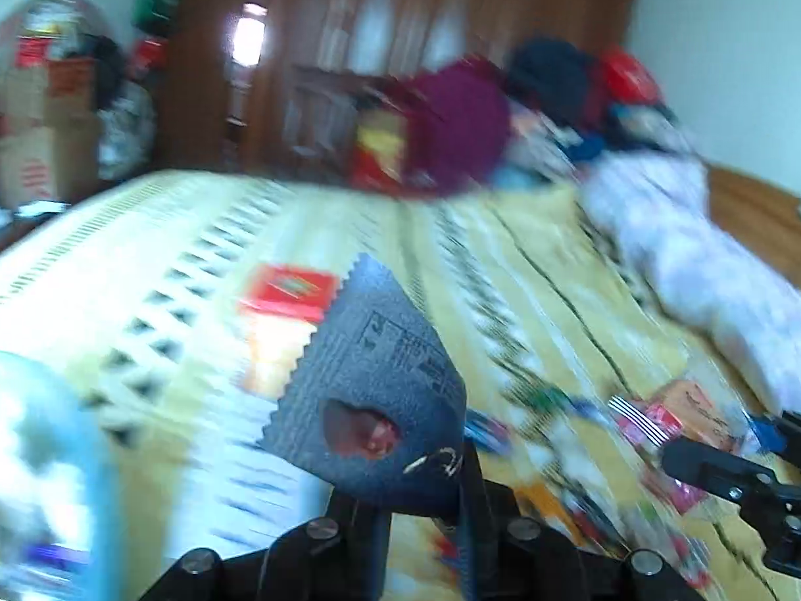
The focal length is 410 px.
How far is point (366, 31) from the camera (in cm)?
147.7
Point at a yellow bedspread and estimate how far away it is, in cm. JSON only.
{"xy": [305, 246], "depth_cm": 76.0}
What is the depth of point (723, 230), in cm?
104.9
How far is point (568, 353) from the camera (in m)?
0.655
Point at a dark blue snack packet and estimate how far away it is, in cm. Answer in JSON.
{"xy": [378, 391], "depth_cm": 8.1}
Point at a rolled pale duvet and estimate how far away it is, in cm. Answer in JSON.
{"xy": [720, 278], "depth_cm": 71.5}
